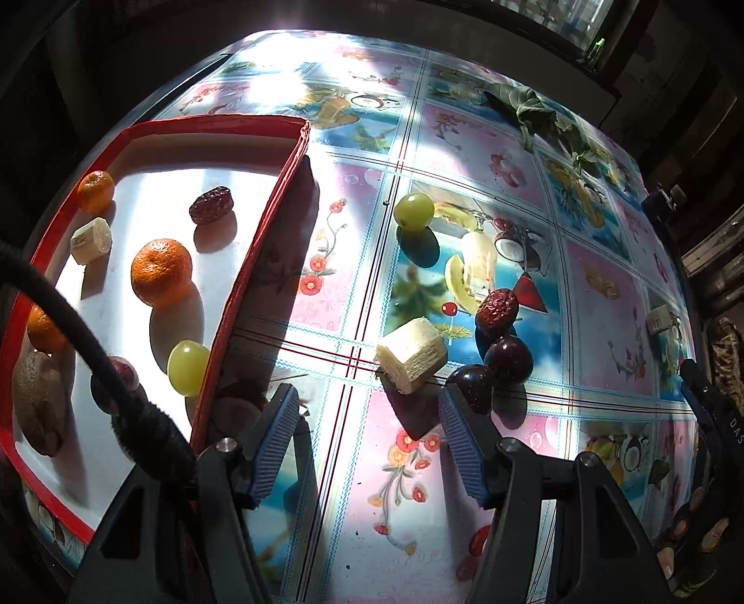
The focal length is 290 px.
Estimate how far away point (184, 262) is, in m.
0.12
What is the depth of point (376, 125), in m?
0.22
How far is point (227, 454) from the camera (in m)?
0.07
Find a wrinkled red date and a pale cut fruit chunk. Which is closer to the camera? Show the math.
Wrinkled red date: pixel (210, 206), depth ~ 14.3 cm
Pale cut fruit chunk: pixel (412, 353), depth ~ 11.9 cm
Comparison: 11.9 < 14.3
Answer: pale cut fruit chunk
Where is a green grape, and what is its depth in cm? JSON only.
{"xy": [187, 361], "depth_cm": 10.6}
